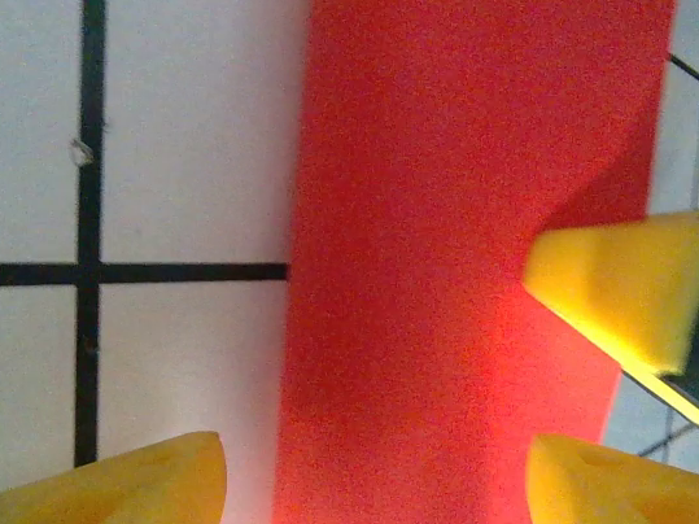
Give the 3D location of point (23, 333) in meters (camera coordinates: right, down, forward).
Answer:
(-0.054, 0.012, 0.087)

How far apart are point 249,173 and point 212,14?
1.23 inches

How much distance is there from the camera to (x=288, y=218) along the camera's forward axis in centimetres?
11.6

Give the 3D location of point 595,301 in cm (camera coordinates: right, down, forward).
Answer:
(5.5, 0.9, 11.3)

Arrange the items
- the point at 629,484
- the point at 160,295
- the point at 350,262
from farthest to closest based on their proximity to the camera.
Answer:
the point at 350,262, the point at 160,295, the point at 629,484

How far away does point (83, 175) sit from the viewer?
0.295 ft

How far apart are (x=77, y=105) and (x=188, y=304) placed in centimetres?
4.1

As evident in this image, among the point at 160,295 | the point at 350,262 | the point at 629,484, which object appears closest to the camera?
the point at 629,484

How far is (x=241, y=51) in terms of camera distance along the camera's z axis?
4.16 inches

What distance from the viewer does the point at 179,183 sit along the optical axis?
0.100m

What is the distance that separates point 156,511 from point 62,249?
0.048 metres

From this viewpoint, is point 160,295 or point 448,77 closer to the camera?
point 160,295

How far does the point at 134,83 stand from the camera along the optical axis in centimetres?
9.4

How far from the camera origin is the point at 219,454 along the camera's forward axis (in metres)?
0.091

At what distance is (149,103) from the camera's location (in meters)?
0.096

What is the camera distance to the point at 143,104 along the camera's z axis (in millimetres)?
95

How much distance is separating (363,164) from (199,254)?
43 mm

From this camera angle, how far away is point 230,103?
105 mm

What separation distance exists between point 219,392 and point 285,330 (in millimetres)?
20

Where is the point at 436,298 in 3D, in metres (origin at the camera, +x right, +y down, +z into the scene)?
(0.023, 0.010, 0.133)

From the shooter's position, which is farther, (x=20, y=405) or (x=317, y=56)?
(x=317, y=56)

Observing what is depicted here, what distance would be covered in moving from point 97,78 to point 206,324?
1.95 inches
